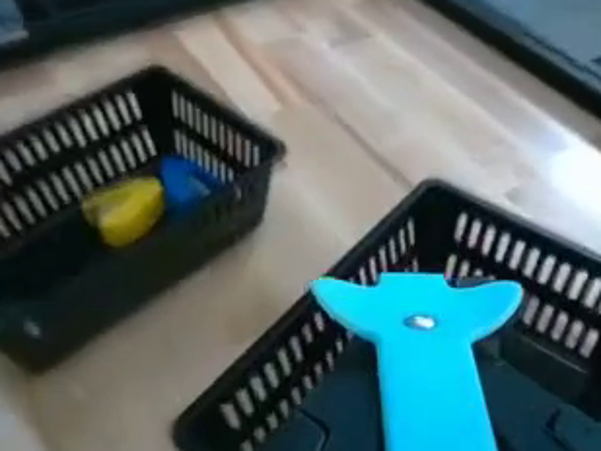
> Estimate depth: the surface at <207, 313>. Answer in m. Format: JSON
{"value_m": 0.301}
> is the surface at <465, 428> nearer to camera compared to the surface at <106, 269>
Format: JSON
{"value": true}
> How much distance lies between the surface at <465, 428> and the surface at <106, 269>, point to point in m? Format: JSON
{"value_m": 0.224}
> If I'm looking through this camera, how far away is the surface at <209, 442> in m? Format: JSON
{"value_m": 0.205}
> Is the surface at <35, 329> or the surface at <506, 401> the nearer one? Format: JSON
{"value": "surface at <506, 401>"}
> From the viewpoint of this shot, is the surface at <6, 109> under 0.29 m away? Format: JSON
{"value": false}
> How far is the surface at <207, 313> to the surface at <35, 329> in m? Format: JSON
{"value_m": 0.075}
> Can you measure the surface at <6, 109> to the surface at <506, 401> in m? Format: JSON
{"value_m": 0.428}
